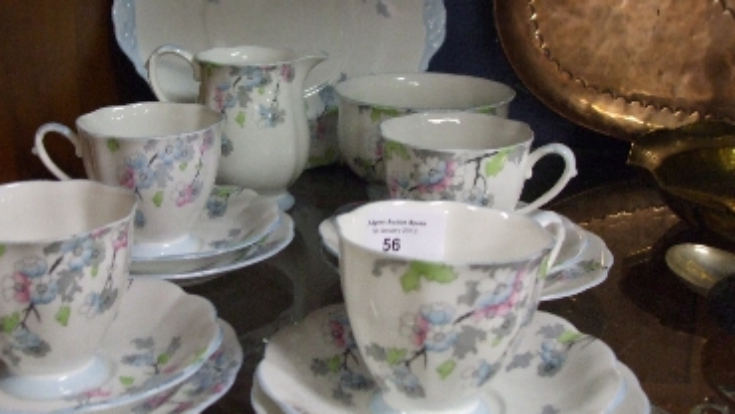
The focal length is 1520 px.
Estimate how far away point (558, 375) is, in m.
0.675
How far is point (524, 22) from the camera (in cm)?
98.4
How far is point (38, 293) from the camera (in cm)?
65.8
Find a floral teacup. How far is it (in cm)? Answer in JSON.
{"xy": [150, 166], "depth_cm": 79.6}
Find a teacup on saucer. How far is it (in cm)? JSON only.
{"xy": [518, 397], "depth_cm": 66.5}
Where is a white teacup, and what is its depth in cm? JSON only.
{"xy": [32, 277], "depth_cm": 65.5}
